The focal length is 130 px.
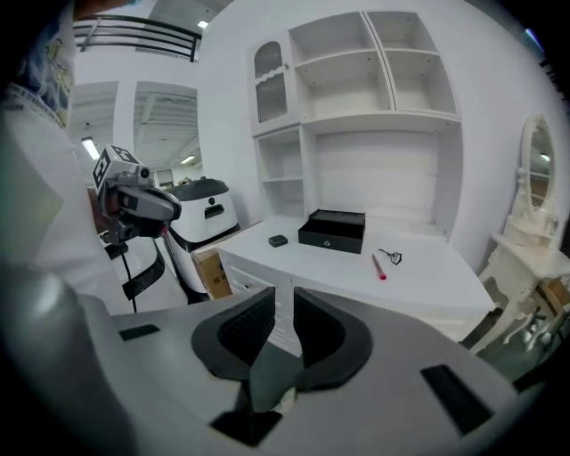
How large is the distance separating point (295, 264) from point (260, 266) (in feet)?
0.40

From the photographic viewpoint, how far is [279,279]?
1.358 ft

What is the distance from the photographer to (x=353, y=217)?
1.863ft

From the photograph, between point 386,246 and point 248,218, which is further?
point 248,218

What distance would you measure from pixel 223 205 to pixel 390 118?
114.1cm

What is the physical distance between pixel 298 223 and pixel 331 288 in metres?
0.46

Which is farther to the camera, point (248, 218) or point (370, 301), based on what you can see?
point (248, 218)

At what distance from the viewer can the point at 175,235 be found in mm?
804

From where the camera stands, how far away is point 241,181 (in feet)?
3.84

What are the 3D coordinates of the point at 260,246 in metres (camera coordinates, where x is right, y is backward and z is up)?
(-0.102, -0.549, -0.088)

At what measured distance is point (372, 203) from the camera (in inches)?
27.34

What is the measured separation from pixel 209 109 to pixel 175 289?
175.5 cm

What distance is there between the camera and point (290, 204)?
38.59 inches

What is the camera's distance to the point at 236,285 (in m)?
0.61

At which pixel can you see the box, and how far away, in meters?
(331, 231), 0.567 meters

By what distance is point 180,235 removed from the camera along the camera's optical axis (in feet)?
2.61

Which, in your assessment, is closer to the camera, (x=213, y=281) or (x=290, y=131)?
(x=290, y=131)

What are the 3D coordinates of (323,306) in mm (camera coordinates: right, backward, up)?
(25, -76, -52)
